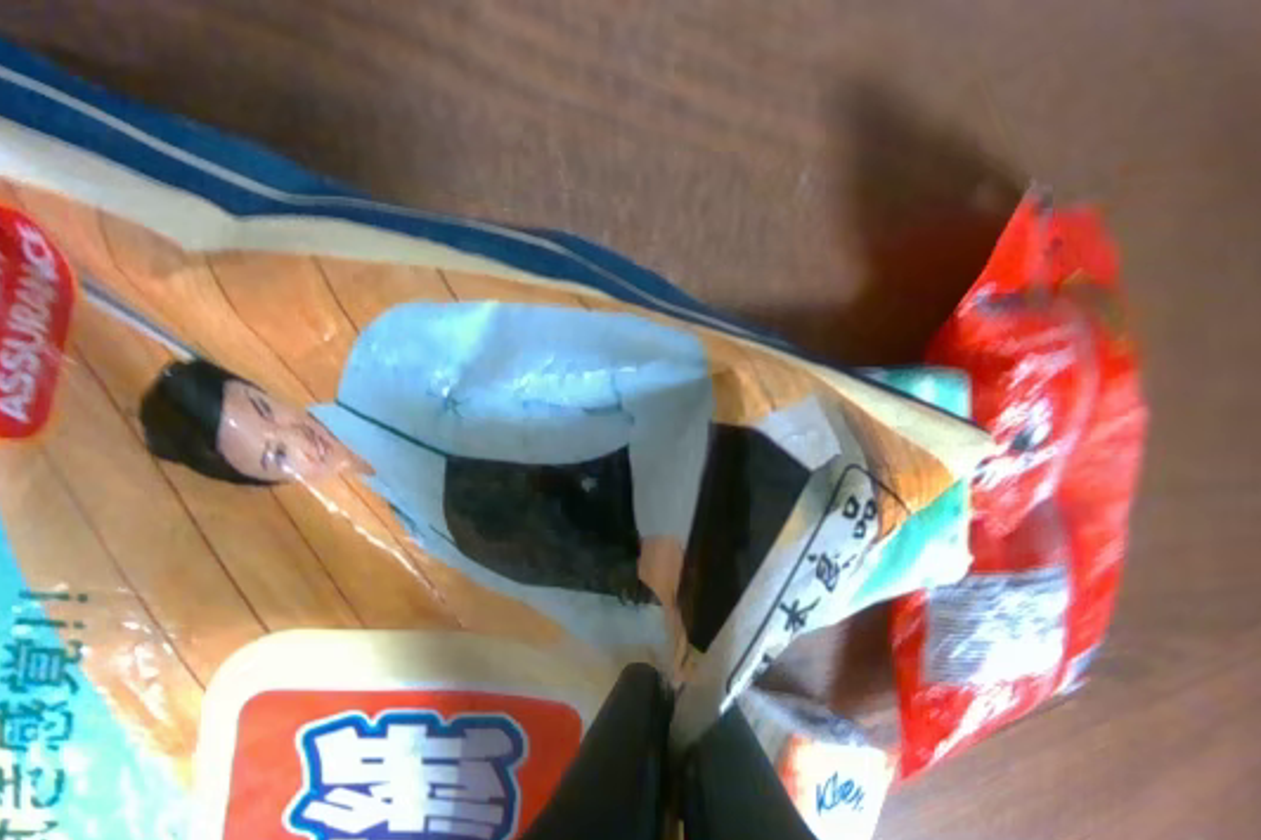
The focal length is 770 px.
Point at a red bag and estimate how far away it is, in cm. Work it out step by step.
Location: (997, 635)
Edges: (989, 732), (1061, 209)
Size in the image = √((1061 - 989)² + (732 - 209)²) = 528 px
Real size ≈ 14.9 cm
Distance from the camera = focal length × real size / size in the image = 770 × 14.9 / 528 = 21.7 cm
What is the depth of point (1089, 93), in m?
0.237
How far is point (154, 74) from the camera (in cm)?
10.4
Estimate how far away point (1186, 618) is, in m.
0.353
